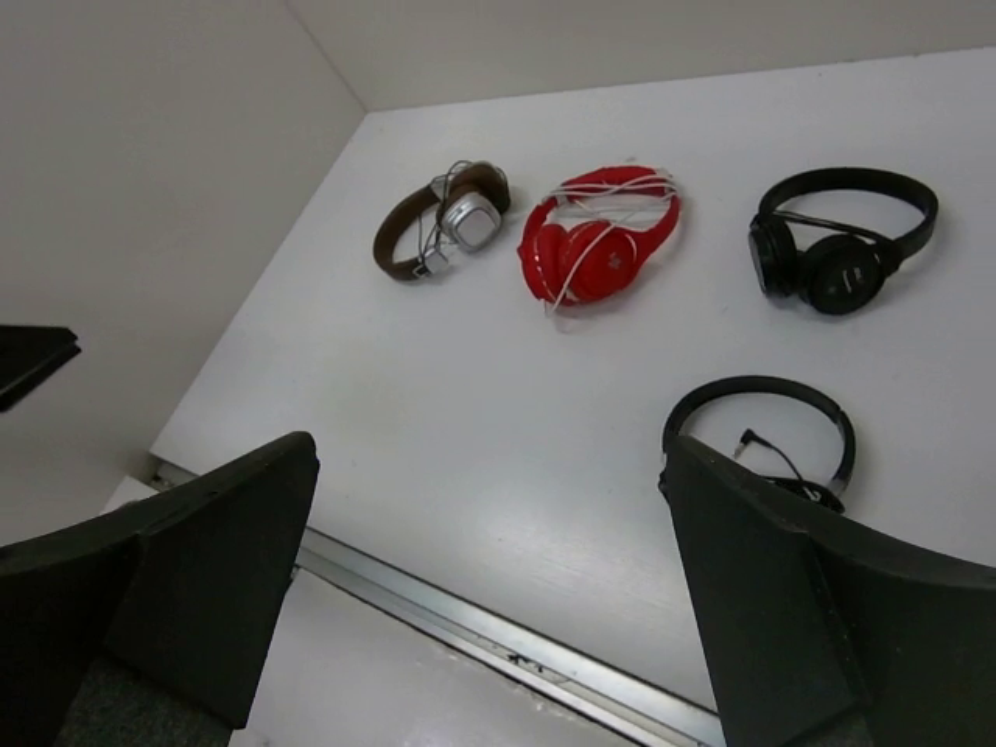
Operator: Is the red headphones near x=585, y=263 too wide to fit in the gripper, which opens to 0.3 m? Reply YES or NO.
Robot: NO.
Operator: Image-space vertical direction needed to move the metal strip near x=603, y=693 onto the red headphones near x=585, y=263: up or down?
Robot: up
